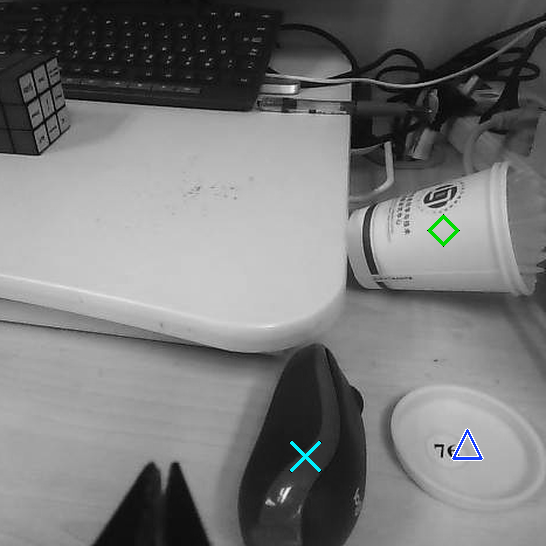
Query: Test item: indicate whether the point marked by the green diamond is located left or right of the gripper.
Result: right
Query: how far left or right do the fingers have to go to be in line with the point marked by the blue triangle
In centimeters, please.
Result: right 12.8
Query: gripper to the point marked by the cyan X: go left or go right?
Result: right
